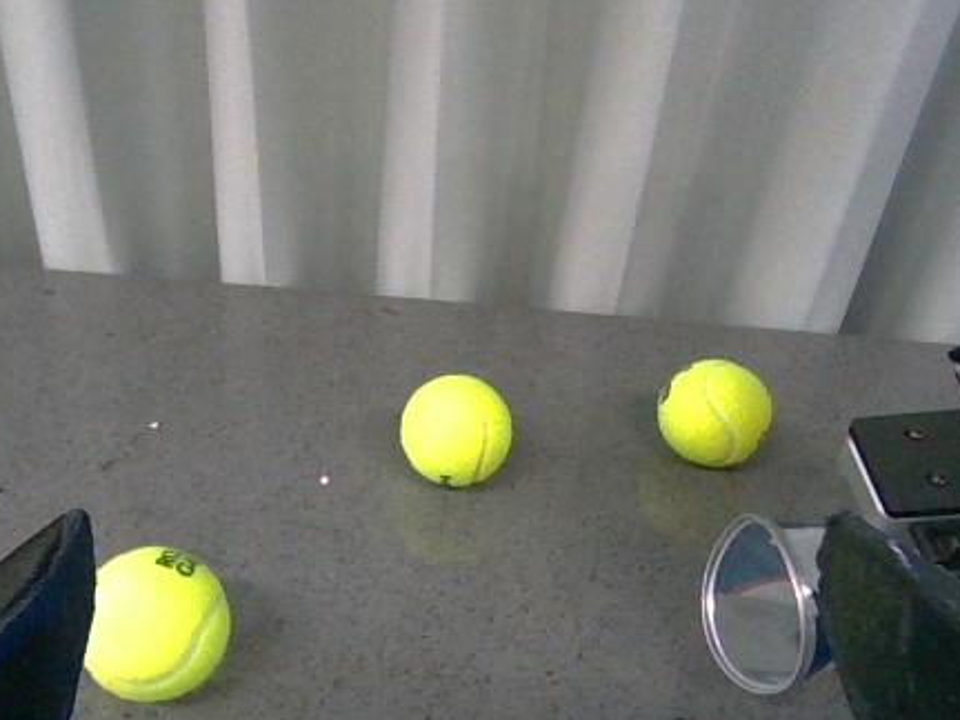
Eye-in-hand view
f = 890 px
[INFO] jaw tips to the tennis ball located at (158, 634) forward along the approach axis: 19.1 cm
[INFO] the tennis ball located at (158, 634) left-right relation to gripper: left
[INFO] Wrist image vertical direction from the tool axis for the tennis ball located at (158, 634): down
